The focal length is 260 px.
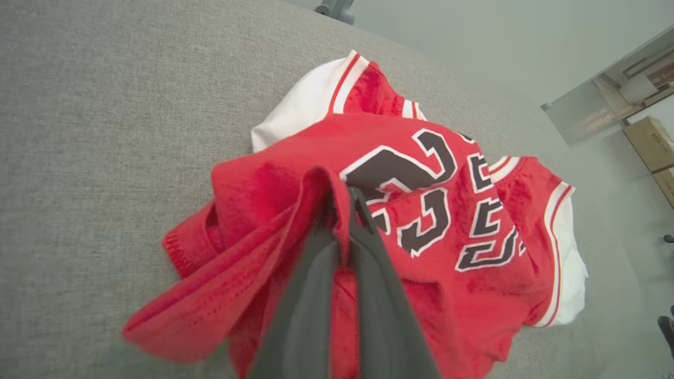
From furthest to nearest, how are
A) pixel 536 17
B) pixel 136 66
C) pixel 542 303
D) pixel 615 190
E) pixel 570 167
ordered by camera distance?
pixel 615 190, pixel 536 17, pixel 570 167, pixel 542 303, pixel 136 66

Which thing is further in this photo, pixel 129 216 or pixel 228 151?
pixel 228 151

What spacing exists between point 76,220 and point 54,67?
0.09m

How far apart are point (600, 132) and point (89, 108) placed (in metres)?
3.04

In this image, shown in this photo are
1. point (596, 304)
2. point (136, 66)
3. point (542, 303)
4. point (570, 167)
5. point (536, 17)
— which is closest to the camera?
point (136, 66)

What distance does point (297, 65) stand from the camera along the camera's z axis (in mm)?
220

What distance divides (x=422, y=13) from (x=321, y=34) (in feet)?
1.60

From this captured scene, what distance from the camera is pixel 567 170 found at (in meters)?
0.42

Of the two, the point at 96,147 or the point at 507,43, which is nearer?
the point at 96,147

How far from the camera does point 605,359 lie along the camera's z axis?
0.27 metres

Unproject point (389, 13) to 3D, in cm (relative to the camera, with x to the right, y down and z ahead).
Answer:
(12.4, -39.0, 58.9)

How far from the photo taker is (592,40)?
2.434ft

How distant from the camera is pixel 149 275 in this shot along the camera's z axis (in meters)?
0.12

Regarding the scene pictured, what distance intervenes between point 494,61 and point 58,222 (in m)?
1.00

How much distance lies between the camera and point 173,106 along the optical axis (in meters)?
0.15

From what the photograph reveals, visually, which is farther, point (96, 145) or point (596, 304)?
point (596, 304)

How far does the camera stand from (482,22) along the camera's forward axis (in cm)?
66.0

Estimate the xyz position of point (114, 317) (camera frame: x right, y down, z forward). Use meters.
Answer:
(-0.096, 0.059, 0.106)

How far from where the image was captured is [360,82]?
0.651ft

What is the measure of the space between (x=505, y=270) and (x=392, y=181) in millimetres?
121

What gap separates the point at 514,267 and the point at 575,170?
41.6cm

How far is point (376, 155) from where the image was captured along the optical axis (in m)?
0.12

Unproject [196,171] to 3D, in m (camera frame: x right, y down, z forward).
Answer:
(-0.080, -0.006, 0.146)
